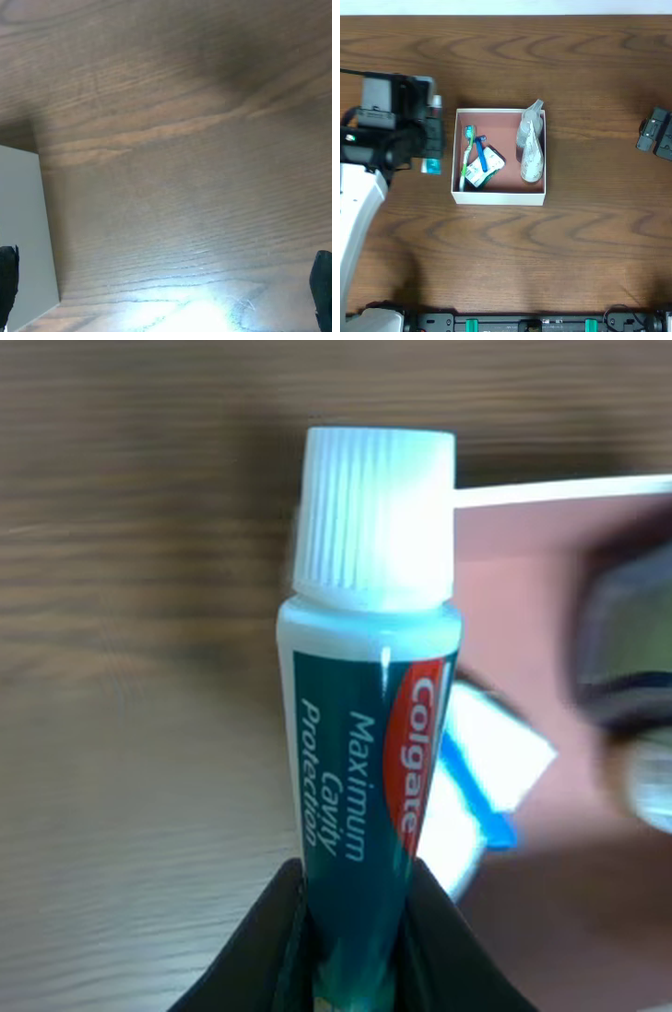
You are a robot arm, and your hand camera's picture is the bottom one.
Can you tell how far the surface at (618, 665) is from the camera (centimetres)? It's roughly 25.4cm from the lens.
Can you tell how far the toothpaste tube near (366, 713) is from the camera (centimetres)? It's roughly 5.8cm from the lens.
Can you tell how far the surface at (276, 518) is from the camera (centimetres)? It's roughly 29.3cm from the lens.
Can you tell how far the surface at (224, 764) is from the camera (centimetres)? It's roughly 27.7cm from the lens.
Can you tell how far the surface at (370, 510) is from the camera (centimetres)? It's roughly 5.8cm from the lens.
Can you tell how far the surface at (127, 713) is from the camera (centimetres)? It's roughly 27.3cm from the lens.
